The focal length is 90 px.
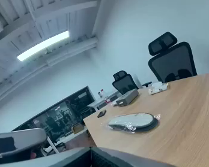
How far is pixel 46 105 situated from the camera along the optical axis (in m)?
2.584

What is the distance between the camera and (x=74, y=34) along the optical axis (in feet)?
9.266

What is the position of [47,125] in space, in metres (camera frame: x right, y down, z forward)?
(-1.950, 1.384, 2.481)

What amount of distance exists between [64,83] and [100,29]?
6.647 feet

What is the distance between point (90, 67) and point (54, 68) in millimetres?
1273

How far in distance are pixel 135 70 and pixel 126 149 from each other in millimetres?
2071

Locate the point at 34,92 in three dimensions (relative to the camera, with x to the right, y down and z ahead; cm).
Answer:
(-236.9, 19.2, 255.8)

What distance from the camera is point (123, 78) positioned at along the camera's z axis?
6.987ft

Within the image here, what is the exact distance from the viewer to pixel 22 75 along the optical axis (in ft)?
6.672

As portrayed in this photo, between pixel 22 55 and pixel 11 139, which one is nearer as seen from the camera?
pixel 11 139

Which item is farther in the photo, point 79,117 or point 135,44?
point 79,117

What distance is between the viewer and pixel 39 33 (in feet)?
6.260

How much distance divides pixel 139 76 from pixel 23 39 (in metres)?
2.930

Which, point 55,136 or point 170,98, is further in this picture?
point 55,136

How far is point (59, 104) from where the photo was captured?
2778mm

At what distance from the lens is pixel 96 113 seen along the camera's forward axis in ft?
3.383

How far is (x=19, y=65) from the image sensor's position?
2197mm
